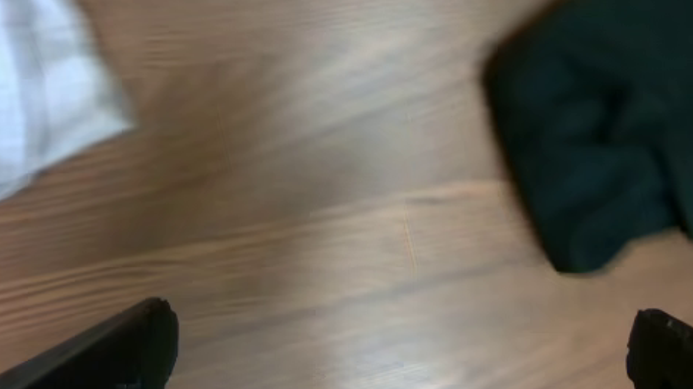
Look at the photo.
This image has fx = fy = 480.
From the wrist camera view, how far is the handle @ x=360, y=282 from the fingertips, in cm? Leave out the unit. no handle in view
